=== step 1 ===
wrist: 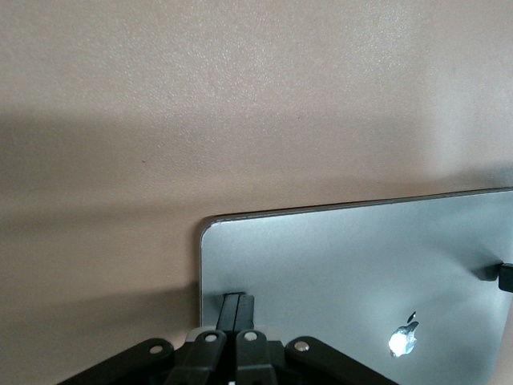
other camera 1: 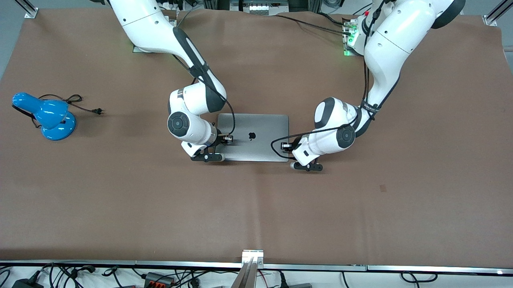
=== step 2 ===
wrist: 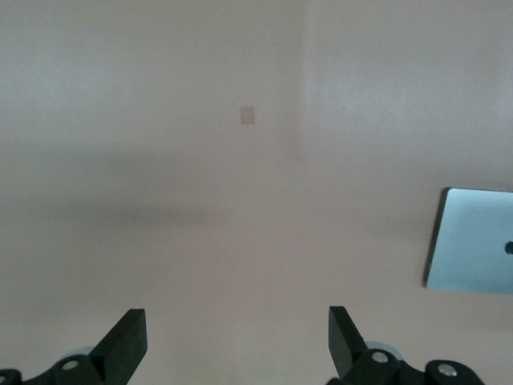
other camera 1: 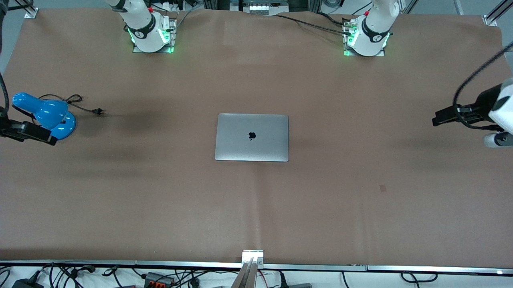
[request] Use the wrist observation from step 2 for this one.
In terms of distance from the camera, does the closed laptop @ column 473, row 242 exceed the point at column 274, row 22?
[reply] Yes.
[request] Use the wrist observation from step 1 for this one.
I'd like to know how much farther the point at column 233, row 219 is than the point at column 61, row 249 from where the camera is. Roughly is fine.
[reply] ~1 in.
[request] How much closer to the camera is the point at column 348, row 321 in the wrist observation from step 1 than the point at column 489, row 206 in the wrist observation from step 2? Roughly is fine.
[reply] 15 in.
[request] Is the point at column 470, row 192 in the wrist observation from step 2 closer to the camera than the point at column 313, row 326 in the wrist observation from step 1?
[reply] No.
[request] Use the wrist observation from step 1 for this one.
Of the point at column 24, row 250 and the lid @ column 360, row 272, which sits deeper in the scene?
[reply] The lid @ column 360, row 272.
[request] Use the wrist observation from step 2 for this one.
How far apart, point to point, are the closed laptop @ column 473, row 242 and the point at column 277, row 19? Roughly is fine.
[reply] ~22 in.
